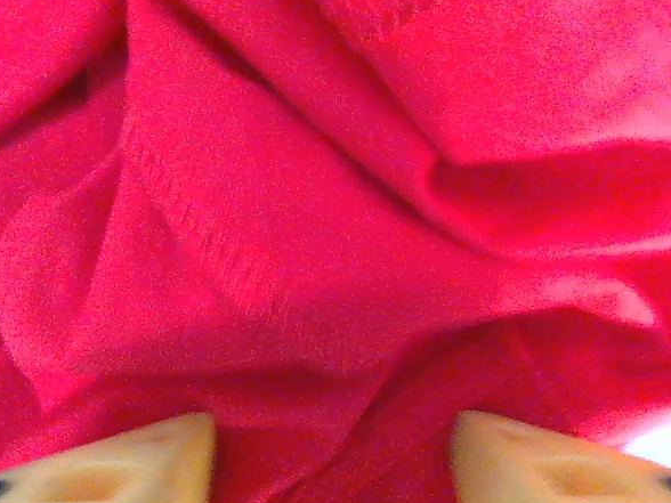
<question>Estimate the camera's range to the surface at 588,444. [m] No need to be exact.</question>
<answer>Maybe 0.07 meters.</answer>
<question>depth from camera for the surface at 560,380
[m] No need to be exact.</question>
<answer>The camera is 0.08 meters from the surface at 560,380.</answer>
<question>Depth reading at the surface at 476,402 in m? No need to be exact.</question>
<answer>About 0.08 meters from the camera.</answer>
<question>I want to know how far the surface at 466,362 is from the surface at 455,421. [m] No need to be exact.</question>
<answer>Estimated: 0.01 meters.</answer>
